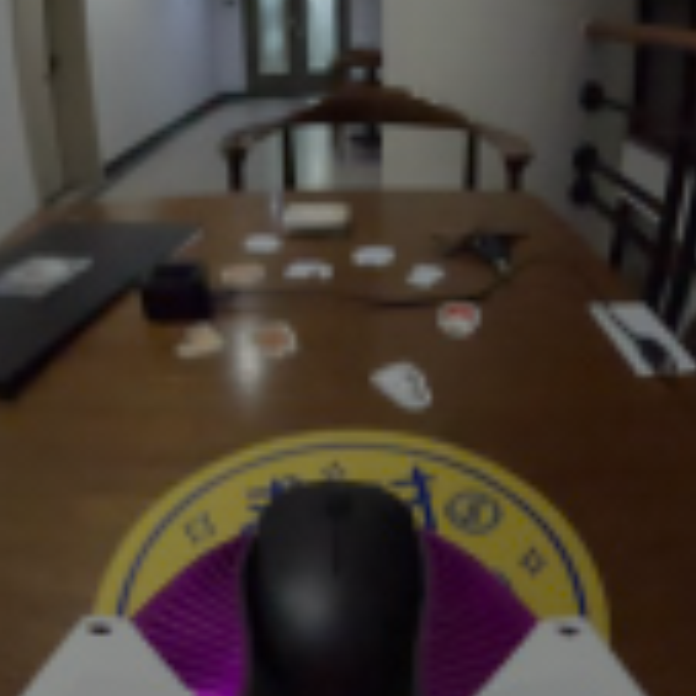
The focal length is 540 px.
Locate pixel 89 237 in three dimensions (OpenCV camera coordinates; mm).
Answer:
(-294, -126, 556)

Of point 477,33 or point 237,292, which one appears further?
point 477,33

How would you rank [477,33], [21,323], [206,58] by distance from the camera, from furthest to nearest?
1. [206,58]
2. [477,33]
3. [21,323]

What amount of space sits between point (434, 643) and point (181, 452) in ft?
0.74

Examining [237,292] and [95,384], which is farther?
[237,292]

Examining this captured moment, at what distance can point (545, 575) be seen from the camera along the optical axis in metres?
0.22

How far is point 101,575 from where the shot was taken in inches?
8.55

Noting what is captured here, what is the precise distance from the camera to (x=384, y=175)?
193.2 centimetres

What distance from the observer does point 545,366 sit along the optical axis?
35.7 centimetres

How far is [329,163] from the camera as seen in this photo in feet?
12.83

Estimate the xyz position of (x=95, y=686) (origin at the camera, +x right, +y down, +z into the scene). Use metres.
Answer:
(-0.043, 0.059, 0.071)

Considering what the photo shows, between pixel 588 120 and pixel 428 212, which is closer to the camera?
pixel 428 212

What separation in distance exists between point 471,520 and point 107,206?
2.071 feet

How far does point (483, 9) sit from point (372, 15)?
5749 mm

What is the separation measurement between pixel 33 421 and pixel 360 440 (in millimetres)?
211

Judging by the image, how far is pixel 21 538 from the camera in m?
0.23

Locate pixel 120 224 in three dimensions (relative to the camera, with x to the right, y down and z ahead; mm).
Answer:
(-269, -146, 587)

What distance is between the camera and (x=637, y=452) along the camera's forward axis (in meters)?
0.28

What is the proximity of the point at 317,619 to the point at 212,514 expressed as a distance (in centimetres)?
15.5

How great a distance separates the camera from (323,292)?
44.8cm

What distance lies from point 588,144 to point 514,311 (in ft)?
4.26

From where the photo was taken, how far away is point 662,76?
409.5cm

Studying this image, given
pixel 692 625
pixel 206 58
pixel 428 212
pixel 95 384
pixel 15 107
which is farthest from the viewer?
pixel 206 58
